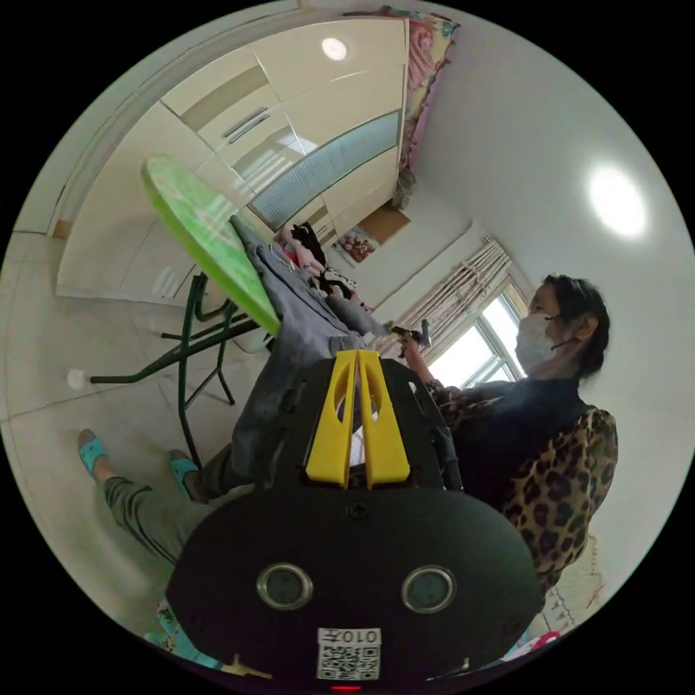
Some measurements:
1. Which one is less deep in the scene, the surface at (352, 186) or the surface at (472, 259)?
The surface at (352, 186).
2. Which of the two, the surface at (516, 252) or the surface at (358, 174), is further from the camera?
The surface at (516, 252).
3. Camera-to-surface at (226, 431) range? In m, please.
1.01 m.
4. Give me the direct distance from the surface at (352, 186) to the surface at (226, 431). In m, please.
2.30 m.
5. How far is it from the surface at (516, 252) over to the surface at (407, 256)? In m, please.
1.61 m.
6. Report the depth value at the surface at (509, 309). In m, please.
2.66 m.
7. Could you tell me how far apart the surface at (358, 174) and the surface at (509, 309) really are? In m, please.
2.94 m.
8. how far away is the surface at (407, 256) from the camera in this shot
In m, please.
2.58 m.
